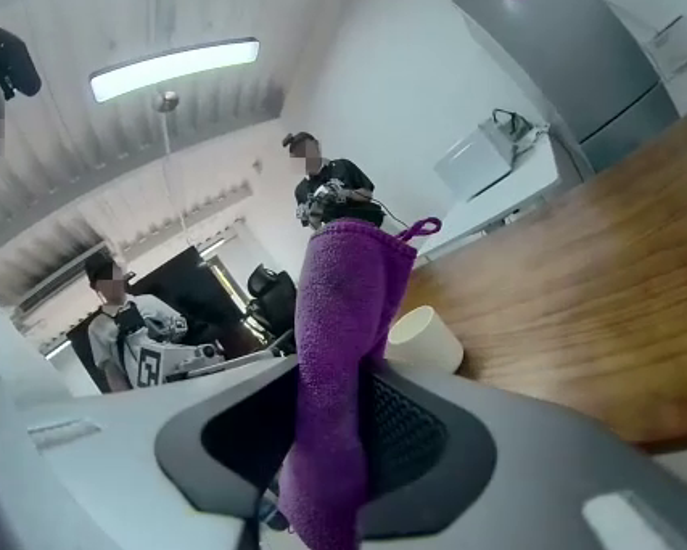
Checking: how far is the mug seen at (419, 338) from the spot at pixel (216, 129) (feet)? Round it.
9 feet
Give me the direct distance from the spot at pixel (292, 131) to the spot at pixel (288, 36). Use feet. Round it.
4 feet
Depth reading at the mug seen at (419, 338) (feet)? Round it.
1 foot
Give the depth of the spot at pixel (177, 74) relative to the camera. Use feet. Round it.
3 feet
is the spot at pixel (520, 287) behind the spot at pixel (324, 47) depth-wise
no
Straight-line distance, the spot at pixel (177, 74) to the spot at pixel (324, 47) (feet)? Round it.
4 feet
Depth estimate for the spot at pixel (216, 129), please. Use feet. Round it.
7 feet
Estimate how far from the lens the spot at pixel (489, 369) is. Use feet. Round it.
1 foot
